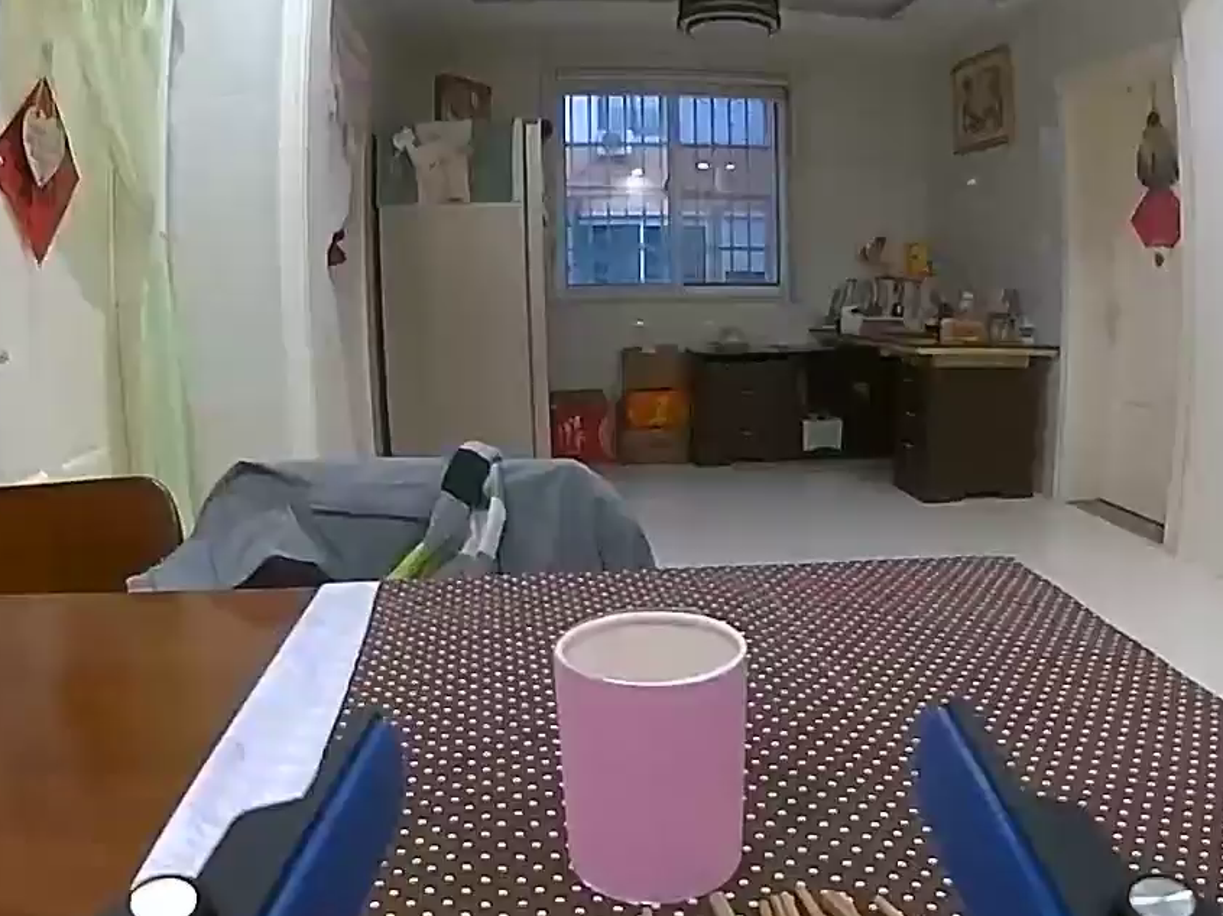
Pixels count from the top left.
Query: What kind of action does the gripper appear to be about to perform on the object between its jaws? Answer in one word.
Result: Grasping
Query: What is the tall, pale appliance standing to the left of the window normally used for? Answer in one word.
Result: Refrigeration
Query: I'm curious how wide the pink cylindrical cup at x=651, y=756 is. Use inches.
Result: I'd estimate 3.0 inches.
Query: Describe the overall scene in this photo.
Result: Two blue-and-black gripper jaws are open on either side of a pink cup on a table with a dark, white-dotted covering, with some thin wooden sticks at the bottom edge. Behind the table is a chair draped with grey cloth. Further back are a tall pale refrigerator, a barred window, some boxes and dark cabinets with items on top.
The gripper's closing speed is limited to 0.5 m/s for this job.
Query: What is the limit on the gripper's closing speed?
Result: The gripper's closing speed is limited to 0.5 m/s.
